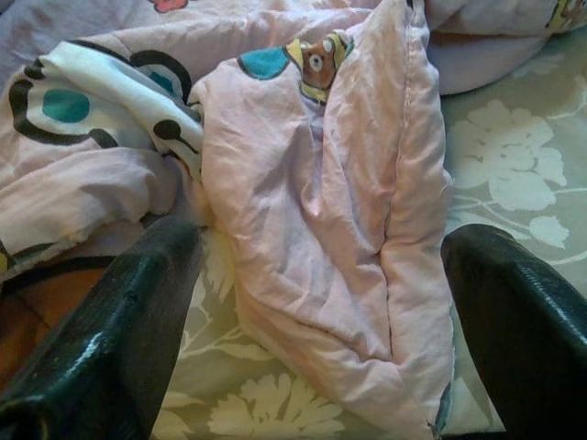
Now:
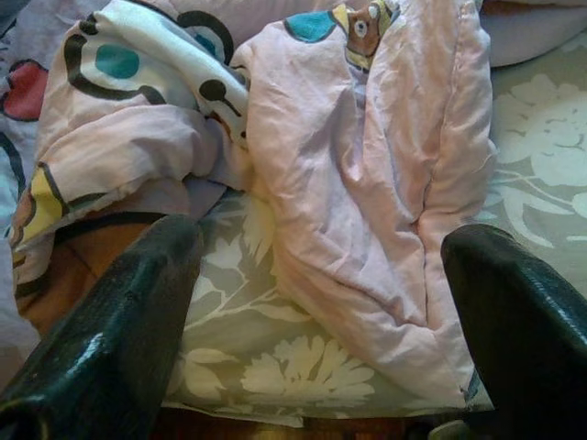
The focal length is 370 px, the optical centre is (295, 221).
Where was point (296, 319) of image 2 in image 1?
[262, 357]
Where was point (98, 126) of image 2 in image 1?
[45, 174]
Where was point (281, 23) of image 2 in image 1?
[235, 60]
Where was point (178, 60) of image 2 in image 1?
[129, 102]
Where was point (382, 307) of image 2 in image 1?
[345, 344]
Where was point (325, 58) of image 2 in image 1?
[279, 94]
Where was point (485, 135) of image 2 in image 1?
[439, 166]
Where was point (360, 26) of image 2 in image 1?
[316, 60]
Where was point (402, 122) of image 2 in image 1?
[358, 155]
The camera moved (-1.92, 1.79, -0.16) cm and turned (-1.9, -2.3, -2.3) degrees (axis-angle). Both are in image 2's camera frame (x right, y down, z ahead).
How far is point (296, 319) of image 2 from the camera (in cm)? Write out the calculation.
In image 1: (262, 357)
Lens distortion: small
Without the rotation = (262, 357) rotated by (1.9, 2.3, 2.3) degrees = (272, 342)
Parallax in x = 272 - 296 = -24 px
Pixels from centre = 272 - 295 = -23 px
Depth = (focal length · move right - pixels from centre · move ahead) / parallax = (370 · (-1.92) - (-23) · (-0.16)) / (-24) = (-710.4 - 3.68) / (-24) = -714.08 / (-24) = 29.8 cm
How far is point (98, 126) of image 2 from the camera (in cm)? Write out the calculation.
In image 1: (45, 174)
Lens distortion: small
Without the rotation = (45, 174) rotated by (1.9, 2.3, 2.3) degrees = (67, 153)
Parallax in x = 67 - 98 = -31 px
Pixels from centre = 67 - 295 = -228 px
Depth = (focal length · move right - pixels from centre · move ahead) / parallax = (370 · (-1.92) - (-228) · (-0.16)) / (-31) = (-710.4 - 36.48) / (-31) = -746.88 / (-31) = 24.1 cm
